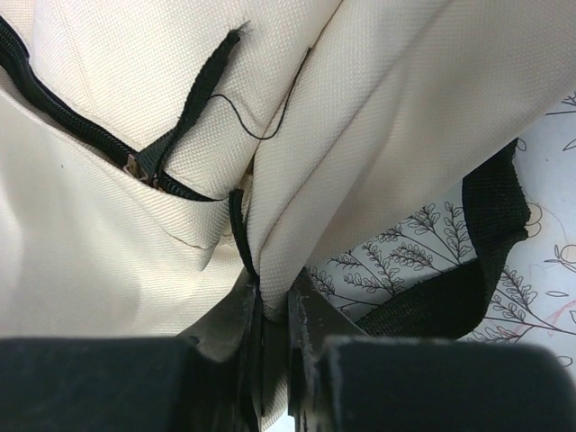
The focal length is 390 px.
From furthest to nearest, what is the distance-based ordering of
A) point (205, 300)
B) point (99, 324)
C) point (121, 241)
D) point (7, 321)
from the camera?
point (7, 321) > point (99, 324) > point (121, 241) > point (205, 300)

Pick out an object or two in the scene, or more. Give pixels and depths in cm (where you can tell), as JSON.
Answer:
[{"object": "zipper", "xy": [28, 81]}, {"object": "student bag", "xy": [118, 207], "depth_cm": 18.3}, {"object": "black strap", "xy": [487, 243], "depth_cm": 14.8}]

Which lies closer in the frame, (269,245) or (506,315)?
(269,245)

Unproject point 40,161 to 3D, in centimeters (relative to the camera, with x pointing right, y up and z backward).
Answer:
(-14.0, 3.1, -21.5)

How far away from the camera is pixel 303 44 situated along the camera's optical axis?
0.325 feet

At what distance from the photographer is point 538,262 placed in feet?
0.479

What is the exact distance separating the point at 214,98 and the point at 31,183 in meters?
0.170

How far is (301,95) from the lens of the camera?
0.104m

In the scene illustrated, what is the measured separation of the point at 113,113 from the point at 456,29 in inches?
4.31

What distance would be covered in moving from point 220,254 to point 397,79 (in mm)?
91

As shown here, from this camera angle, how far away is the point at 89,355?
32 millimetres

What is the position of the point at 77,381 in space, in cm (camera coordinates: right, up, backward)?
(-1.7, -1.4, -3.1)

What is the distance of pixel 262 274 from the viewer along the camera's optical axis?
0.391 feet

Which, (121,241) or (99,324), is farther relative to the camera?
(99,324)

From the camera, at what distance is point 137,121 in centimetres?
12.2

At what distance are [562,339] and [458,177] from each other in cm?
7.4

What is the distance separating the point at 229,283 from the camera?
0.528ft

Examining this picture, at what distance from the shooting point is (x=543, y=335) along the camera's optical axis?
0.149 meters
